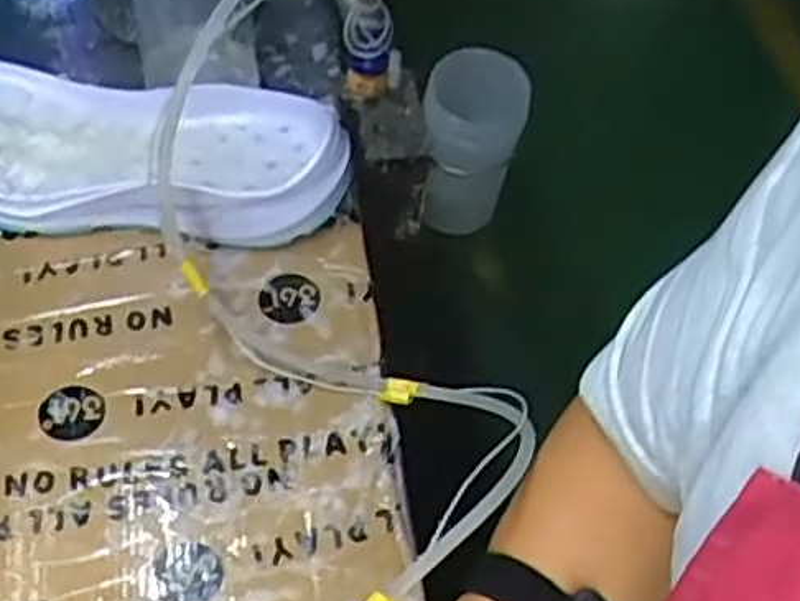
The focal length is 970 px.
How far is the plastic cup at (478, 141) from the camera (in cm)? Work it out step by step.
Edges: (474, 46), (474, 232)
Physical size: about 14.4 cm
Apparent size = 232 - 46 = 186 px
Distance from the camera = focal length * physical size / apparent size = 970 * 14.4 / 186 = 75.1 cm
